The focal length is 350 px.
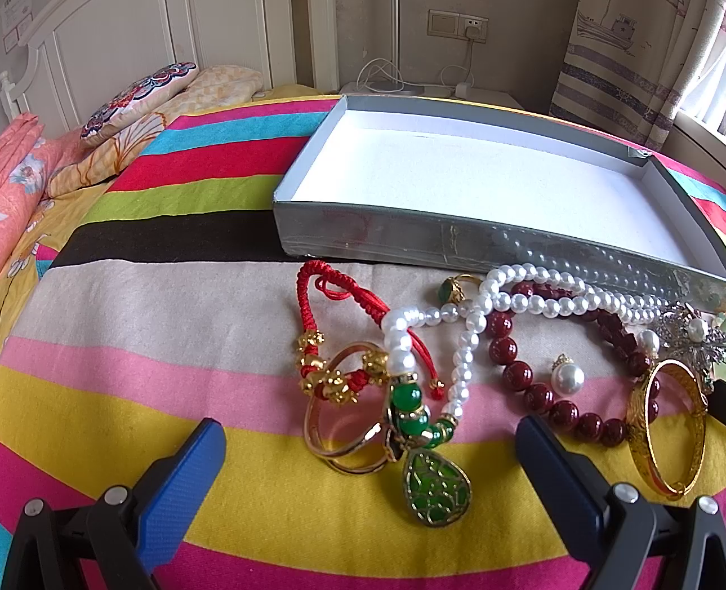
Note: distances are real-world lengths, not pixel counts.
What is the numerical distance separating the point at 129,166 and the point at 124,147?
1.719ft

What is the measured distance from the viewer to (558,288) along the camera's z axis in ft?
0.452

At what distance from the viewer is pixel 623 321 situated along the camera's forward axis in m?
0.131

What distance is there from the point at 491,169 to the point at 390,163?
0.072 meters

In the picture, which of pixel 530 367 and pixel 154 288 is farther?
pixel 154 288

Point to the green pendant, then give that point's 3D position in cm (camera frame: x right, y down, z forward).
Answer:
(437, 489), at (2.2, 5.7, 9.0)

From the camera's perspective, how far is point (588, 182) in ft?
0.730

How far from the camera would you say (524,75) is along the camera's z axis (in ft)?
2.757

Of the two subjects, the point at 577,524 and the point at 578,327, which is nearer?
the point at 577,524

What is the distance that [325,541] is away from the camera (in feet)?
0.285

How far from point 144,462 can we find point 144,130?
2.612 feet

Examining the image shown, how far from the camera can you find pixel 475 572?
77mm

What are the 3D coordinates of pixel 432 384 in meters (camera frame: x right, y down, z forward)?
(0.025, 0.032, 0.119)

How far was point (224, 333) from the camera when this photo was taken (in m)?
0.140

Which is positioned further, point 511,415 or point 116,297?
point 116,297

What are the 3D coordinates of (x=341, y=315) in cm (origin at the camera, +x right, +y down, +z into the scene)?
(-0.9, 0.8, 14.1)

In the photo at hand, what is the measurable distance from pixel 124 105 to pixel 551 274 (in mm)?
925

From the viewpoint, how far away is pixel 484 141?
0.255 m
